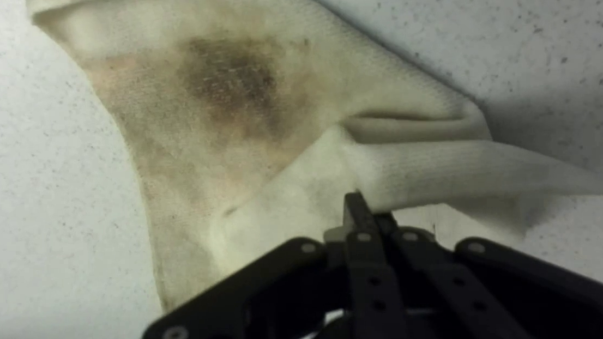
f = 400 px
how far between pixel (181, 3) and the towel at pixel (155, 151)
9.0 cm
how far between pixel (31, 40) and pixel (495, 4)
23.2 cm
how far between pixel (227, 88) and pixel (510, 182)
13.5 cm
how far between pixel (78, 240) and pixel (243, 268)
27.0 cm
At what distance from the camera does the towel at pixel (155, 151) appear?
23.6 cm
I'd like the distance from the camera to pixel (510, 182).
16.1 cm
